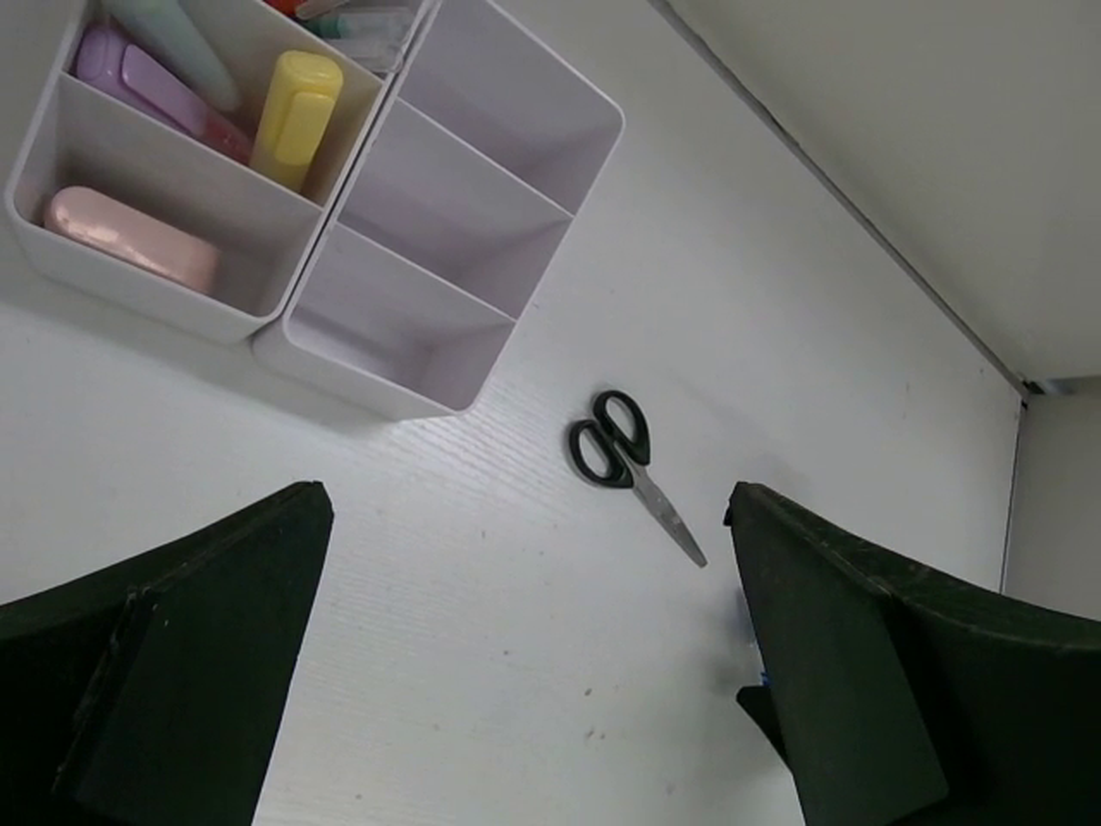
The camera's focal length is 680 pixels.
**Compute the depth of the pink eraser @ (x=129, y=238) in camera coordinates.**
about 26.8 cm

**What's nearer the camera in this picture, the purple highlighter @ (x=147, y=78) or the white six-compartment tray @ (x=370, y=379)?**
the purple highlighter

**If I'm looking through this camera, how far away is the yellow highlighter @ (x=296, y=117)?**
about 24.5 cm

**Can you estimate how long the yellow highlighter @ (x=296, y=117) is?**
about 5.2 cm

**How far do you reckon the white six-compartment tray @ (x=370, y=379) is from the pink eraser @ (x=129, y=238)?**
about 10.9 cm

